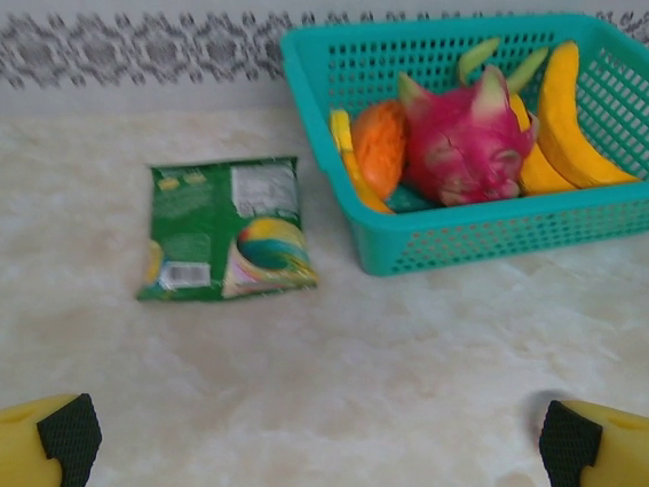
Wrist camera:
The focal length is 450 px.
**The surface at (544, 382): less than 20 cm from camera? (Y/N)**
N

**From the camera, how far is the surface at (477, 265), in cm? Just the number.**
39.2

**how far past the surface at (355, 230) is the surface at (33, 73), depth-wise
Report lengths in cm. Just the number.**
12.2

**Please give distance of the surface at (33, 73) from the surface at (64, 46). Report lengths in cm. Just the number.**
4.7

**Estimate depth: the surface at (64, 46). Report lengths in cm. Just the number.**
43.8

**What's the straight distance from the surface at (87, 368) over to the surface at (544, 382), in cm? Just the number.**
32.6

